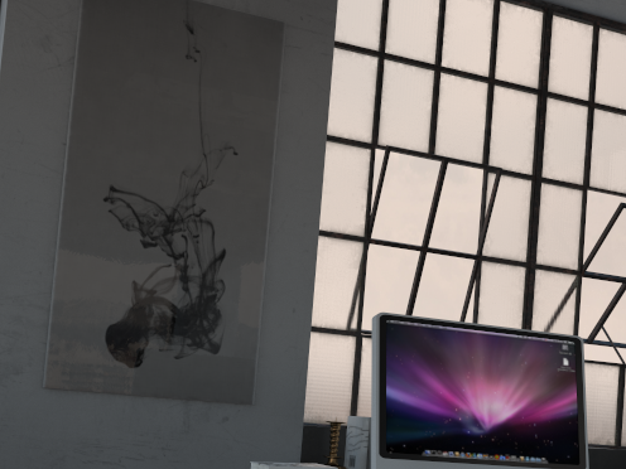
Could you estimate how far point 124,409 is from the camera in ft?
14.8

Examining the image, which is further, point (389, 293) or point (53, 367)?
point (389, 293)

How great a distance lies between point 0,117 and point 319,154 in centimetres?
131

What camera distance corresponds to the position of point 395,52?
551cm

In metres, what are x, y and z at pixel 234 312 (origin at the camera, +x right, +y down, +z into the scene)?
(-0.33, 0.32, 4.70)

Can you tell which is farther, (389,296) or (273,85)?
(389,296)

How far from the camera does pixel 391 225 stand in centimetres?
535

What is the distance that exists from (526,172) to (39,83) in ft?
8.05

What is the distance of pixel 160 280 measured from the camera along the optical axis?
4.60 meters

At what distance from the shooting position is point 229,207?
4748 mm

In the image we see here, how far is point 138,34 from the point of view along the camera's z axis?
4702mm

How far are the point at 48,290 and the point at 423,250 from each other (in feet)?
6.04

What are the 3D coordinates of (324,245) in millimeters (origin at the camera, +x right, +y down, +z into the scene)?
(58, 52, 5249)

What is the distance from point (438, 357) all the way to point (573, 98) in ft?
9.75

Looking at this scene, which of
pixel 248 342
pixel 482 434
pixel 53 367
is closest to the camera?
pixel 482 434

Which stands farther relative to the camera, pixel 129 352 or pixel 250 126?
pixel 250 126

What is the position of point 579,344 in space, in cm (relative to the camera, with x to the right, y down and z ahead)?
(84, 34, 345)

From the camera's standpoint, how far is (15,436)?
14.2 feet

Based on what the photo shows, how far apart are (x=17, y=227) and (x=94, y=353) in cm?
56

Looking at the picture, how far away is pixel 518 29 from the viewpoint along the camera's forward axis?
228 inches

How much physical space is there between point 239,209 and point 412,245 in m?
1.02

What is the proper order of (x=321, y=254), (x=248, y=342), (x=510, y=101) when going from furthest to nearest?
(x=510, y=101) > (x=321, y=254) > (x=248, y=342)

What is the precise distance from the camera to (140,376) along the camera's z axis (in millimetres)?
4518
